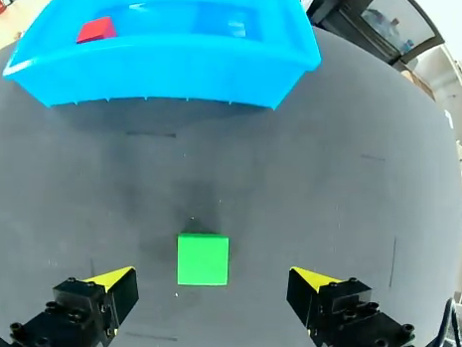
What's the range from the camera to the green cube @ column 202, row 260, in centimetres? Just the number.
11.4
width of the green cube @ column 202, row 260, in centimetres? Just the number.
2.9
